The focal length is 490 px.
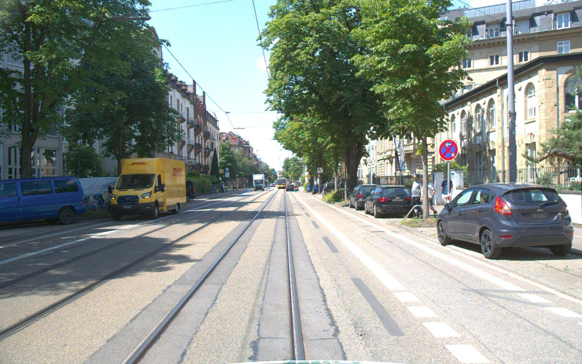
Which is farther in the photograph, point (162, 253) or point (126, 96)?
point (126, 96)

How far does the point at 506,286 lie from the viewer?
23.8 ft

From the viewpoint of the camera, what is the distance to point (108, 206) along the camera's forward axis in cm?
2460

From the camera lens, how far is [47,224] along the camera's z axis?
20.3m

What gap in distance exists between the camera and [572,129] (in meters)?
22.3

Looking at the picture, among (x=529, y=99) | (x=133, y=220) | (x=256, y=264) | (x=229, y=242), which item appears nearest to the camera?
(x=256, y=264)

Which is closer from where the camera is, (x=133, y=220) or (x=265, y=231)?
(x=265, y=231)

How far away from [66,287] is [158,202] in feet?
52.1

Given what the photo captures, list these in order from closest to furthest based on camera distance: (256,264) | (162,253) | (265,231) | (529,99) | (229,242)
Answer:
(256,264), (162,253), (229,242), (265,231), (529,99)

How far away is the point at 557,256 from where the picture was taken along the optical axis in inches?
388

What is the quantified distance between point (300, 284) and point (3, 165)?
101 ft

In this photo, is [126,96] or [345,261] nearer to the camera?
[345,261]

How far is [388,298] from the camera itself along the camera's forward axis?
253 inches

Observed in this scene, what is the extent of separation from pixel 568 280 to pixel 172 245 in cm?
874

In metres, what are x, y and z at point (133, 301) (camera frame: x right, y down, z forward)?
(-2.14, 1.54, 6.46)

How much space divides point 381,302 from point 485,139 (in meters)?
33.3

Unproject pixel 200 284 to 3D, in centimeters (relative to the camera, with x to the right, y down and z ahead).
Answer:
(-147, 155, 757)

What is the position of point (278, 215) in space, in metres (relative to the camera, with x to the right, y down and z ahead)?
(-0.82, 1.65, 23.52)

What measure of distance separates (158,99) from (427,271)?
89.6ft

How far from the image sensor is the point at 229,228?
54.9 ft

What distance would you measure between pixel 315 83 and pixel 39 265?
1171 inches

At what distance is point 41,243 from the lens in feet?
44.8

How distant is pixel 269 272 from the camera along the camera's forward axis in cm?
844
